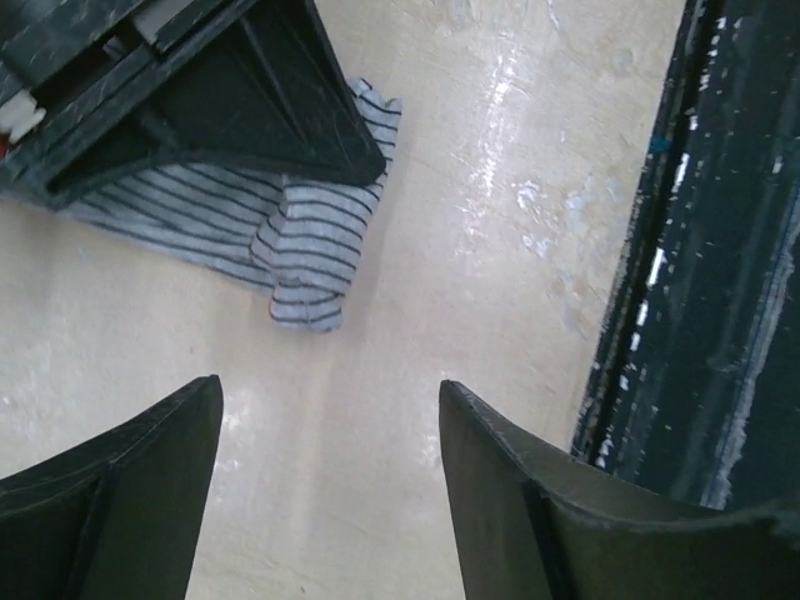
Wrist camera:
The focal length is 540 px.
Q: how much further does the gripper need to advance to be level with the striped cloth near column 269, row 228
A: 8.4 cm.
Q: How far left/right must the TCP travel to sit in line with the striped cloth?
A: Approximately 2.7 cm to the left.
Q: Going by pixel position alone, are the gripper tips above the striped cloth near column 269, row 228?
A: No.
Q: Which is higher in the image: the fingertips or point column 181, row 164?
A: Point column 181, row 164 is higher in the image.
